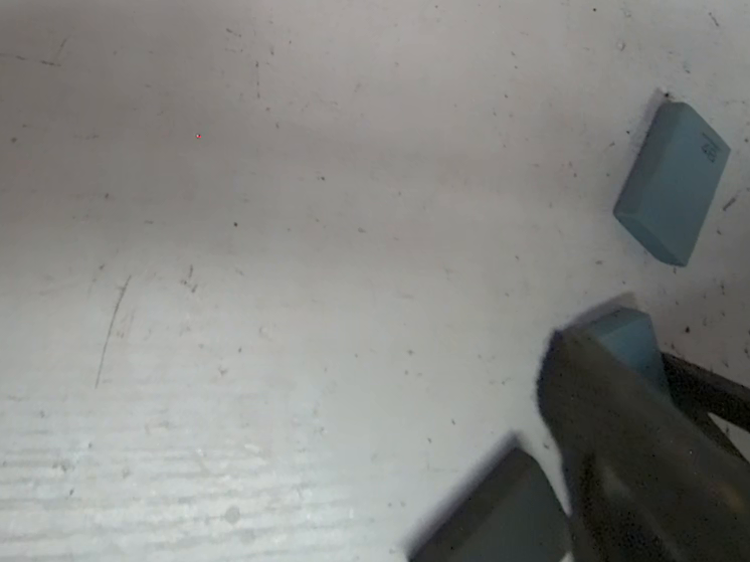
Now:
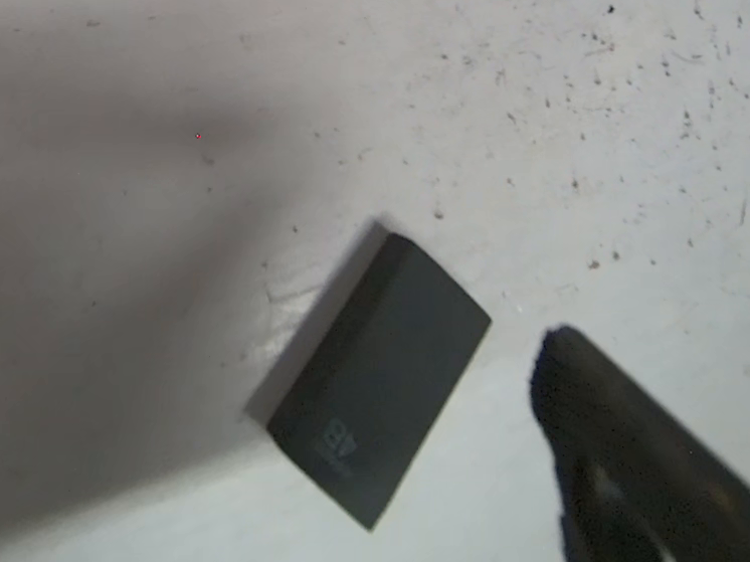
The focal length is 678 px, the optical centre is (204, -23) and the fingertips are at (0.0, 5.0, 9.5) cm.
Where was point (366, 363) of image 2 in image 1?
[490, 538]
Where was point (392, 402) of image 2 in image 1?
out of view
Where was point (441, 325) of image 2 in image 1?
[544, 528]
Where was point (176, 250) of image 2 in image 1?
[378, 409]
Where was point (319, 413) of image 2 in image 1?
out of view
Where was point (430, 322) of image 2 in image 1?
[537, 522]
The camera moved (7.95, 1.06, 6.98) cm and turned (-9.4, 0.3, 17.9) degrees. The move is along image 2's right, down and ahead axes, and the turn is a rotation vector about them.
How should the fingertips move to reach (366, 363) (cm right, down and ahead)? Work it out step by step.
Same point in image 1: (490, 538)
Lens distortion: small
Corrected for the turn = (490, 538) rotated by (9.4, -0.3, -17.9) degrees = (584, 274)
Parallax in x = 584 - 366 = 218 px
Pixels from centre = 584 - 204 = 380 px
Depth = (focal length × move right - pixels from centre × move ahead) / parallax = (678 × 7.95 - 380 × 6.98) / 218 = (5390.1 - 2652.4) / 218 = 2737.7 / 218 = 12.6 cm
Right of the camera ≈ 3.0 cm
Down from the camera ≈ 6.7 cm
From the fingertips = (right, down, depth) - fingertips = (3.0, 6.7, 12.6) - (0.0, 5.0, 9.5) = (3.0, 1.7, 3.1) cm
Between the fingers? no
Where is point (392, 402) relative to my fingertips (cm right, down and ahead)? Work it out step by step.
Same point in image 1: out of view, so can't triangulate
Depth by eye ≈ 13.0 cm
Right of the camera ≈ 3.6 cm
Down from the camera ≈ 7.7 cm
From the fingertips = (right, down, depth) - fingertips = (3.6, 7.7, 13.0) - (0.0, 5.0, 9.5) = (3.6, 2.7, 3.5) cm
Between the fingers? no
